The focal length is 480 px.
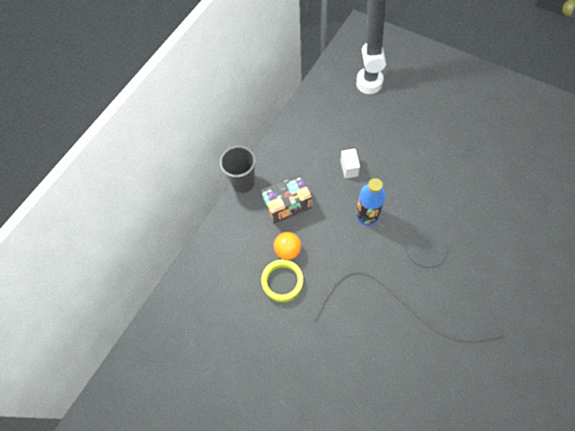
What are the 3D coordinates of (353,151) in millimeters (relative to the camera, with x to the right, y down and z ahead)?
(169, -164, 1221)

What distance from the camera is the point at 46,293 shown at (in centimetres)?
112.3

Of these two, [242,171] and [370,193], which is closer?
[370,193]

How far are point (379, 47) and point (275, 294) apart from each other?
0.671m

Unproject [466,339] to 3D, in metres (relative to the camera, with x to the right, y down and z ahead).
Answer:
(0.398, 0.276, 1.061)

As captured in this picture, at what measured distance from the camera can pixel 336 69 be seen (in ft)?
4.573

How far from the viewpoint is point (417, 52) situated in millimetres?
1406

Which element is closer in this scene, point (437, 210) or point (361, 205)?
point (361, 205)

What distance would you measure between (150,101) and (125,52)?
161.1 cm

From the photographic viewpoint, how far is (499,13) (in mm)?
2530

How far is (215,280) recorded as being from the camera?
3.767 ft

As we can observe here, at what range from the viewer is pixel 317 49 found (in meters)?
2.482

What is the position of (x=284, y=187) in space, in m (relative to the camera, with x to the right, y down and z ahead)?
(-0.008, -0.069, 1.162)

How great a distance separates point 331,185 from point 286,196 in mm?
151

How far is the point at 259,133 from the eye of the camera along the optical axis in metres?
1.825

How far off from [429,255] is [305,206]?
323 millimetres

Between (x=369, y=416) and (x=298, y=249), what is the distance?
1.291ft

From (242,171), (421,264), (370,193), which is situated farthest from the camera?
(242,171)

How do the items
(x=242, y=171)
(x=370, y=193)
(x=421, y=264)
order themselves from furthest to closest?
(x=242, y=171), (x=421, y=264), (x=370, y=193)

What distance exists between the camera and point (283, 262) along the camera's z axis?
1134mm

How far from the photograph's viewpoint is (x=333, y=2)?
261.5 cm

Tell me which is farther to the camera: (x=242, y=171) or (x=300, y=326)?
(x=242, y=171)

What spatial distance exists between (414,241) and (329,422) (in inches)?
18.10
